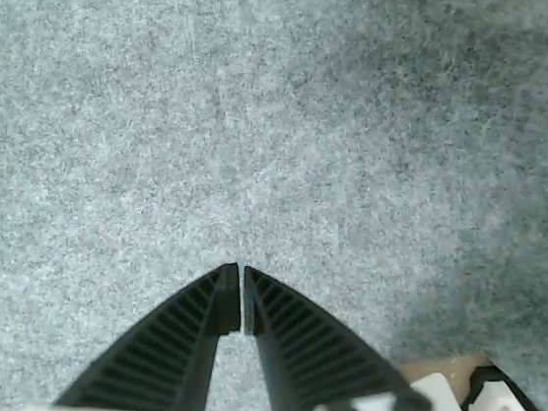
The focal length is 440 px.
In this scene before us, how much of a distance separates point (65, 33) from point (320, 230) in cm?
16.6

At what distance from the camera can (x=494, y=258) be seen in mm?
226

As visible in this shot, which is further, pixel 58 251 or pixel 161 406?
pixel 58 251

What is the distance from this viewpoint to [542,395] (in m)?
0.237

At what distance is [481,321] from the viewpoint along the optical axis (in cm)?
23.3

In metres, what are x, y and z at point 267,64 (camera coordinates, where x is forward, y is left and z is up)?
(0.219, 0.003, 0.070)

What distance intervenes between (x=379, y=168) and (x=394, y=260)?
0.049 metres

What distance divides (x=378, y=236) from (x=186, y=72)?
12.9 centimetres

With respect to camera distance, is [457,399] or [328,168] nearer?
[328,168]

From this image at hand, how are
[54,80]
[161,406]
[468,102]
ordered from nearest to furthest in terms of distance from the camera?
1. [161,406]
2. [468,102]
3. [54,80]

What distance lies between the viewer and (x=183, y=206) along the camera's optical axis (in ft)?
0.783

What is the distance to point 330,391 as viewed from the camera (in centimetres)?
8.3

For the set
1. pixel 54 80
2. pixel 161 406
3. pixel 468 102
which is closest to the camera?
pixel 161 406

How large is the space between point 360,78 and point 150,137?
0.366ft

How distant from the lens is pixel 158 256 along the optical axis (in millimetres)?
246

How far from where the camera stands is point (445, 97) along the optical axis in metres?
0.213

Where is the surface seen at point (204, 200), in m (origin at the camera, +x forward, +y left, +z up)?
(0.236, 0.037, 0.003)

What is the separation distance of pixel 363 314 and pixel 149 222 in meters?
0.125

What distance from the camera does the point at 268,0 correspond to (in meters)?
0.213

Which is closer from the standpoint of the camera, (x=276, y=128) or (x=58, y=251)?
(x=276, y=128)

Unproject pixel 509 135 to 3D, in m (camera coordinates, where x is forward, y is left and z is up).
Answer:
(0.213, -0.111, 0.033)

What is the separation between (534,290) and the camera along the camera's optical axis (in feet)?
0.744

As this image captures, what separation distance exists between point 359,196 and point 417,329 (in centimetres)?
7.7
